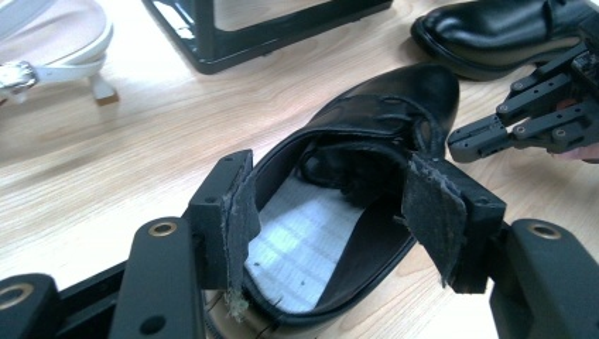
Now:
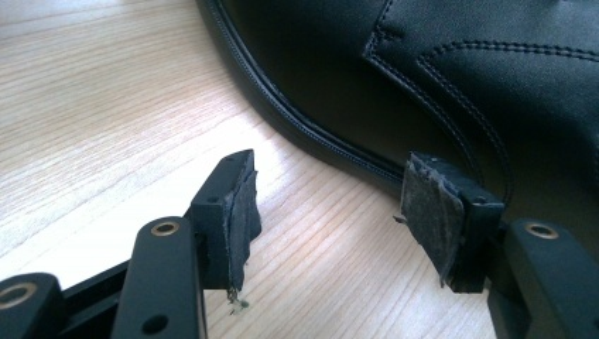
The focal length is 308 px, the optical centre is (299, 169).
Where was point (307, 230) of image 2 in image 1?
[311, 232]
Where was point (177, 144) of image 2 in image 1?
hidden
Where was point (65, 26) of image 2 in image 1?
[174, 109]
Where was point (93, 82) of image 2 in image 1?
[189, 141]
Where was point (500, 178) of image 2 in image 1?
hidden
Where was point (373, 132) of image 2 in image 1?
[350, 172]
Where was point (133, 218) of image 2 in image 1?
hidden
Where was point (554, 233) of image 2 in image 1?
on the gripper
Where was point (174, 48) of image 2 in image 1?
[233, 120]
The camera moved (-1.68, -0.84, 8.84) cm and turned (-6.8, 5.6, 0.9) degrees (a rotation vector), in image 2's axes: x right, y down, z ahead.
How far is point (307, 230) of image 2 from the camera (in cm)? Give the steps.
Match in image 1: (311, 232)
Lens distortion: small
Corrected for the turn = (311, 232) rotated by (6.8, -5.6, -0.9) degrees = (282, 195)
Shift in y = 195 - 230 = -35 px
Pixels from centre = 195 - 169 = 26 px
Depth = (focal length * move down - pixels from centre * move ahead) / shift = (308 * (-0.84) - 26 * 8.84) / (-35) = (-258.72 - 229.84) / (-35) = -488.56 / (-35) = 14.0 cm
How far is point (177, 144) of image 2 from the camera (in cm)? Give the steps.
Match in image 1: hidden, so can't triangulate
Depth ~ 13.7 cm
